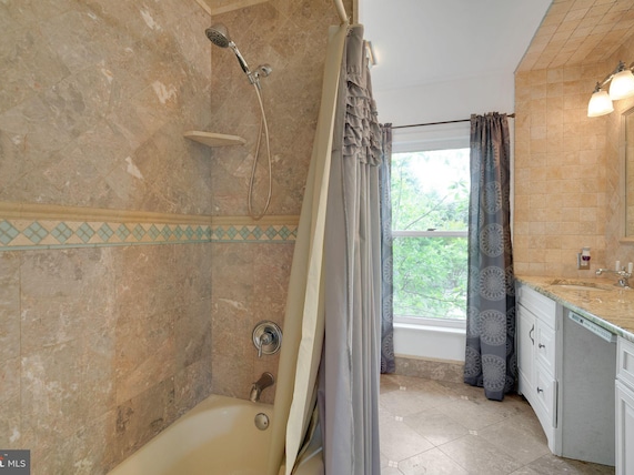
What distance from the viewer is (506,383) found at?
235cm

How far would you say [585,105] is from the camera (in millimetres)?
2288

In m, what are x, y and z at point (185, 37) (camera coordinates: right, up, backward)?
(-0.61, 0.93, -1.29)

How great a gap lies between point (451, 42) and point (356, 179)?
184 centimetres

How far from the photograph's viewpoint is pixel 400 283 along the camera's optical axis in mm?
2871

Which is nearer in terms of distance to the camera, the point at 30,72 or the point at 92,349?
the point at 30,72

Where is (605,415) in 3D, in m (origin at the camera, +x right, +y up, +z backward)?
(1.61, -1.00, -1.63)

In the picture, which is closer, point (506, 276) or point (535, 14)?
point (535, 14)

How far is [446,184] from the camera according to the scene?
8.93ft

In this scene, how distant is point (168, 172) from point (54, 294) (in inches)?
24.2

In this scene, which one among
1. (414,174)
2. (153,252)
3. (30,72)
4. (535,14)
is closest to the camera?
(30,72)

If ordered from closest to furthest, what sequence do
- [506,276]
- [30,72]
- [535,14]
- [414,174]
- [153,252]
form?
[30,72] → [153,252] → [535,14] → [506,276] → [414,174]

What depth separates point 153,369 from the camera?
3.74ft

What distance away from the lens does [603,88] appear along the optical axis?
2.06m

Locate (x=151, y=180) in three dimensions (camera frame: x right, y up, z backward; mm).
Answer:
(-677, 234, -1131)

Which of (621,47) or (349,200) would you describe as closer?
(349,200)

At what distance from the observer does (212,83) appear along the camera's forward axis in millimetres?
1471

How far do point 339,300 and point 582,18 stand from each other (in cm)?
243

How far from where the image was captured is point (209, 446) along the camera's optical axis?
128 centimetres

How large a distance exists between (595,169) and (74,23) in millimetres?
3250

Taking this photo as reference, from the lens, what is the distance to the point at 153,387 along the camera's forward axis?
3.74 feet

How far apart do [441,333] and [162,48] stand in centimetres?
286

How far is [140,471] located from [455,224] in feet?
9.08
